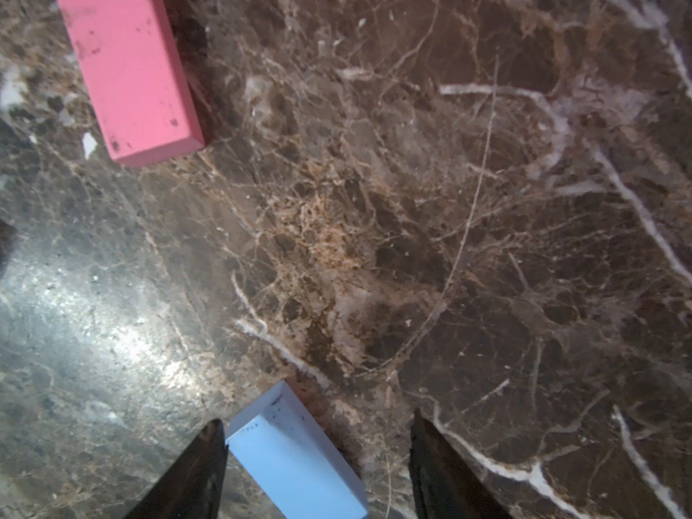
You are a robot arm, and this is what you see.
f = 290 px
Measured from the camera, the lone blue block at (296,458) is 11.2 cm away.
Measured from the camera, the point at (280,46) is 10.6 cm away.
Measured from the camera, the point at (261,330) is 11.8 cm away.
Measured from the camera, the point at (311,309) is 12.0 cm away.
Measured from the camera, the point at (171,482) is 6.3 cm away.
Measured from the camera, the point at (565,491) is 14.8 cm away.
